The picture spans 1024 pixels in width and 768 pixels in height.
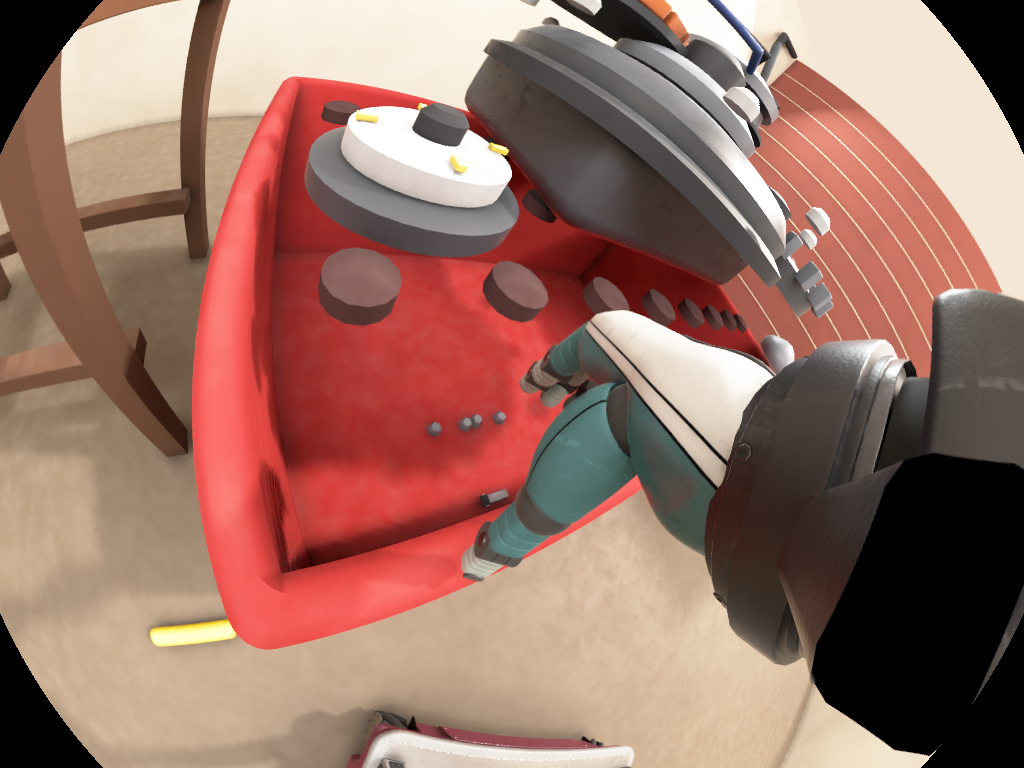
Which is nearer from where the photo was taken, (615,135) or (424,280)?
(615,135)

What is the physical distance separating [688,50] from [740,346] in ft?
2.703

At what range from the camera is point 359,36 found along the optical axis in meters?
0.811

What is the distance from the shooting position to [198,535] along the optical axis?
35.7 cm

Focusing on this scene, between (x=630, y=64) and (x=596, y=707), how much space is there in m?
1.152

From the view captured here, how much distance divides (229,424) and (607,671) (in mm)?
908

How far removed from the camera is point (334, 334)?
2.140ft

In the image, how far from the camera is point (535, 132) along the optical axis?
1.134ft

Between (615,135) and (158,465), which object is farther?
(158,465)

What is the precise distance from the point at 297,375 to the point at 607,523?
821mm

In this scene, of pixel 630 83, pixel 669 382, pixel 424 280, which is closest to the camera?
pixel 669 382

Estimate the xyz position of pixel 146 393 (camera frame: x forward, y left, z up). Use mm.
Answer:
(263, 492, -13)

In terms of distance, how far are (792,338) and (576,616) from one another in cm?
252.4

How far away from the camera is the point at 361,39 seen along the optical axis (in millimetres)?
830

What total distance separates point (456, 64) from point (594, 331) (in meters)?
1.899

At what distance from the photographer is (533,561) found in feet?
2.208

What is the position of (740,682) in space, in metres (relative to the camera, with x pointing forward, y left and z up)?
(0.738, -0.908, -1.186)

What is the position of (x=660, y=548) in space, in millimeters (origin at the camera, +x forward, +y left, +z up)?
(880, -453, -502)

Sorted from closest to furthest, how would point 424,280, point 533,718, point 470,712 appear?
point 470,712, point 533,718, point 424,280

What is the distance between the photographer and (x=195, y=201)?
0.436 m

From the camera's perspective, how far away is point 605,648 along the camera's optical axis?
627 mm

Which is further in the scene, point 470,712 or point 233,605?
point 470,712

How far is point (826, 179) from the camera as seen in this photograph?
1410mm
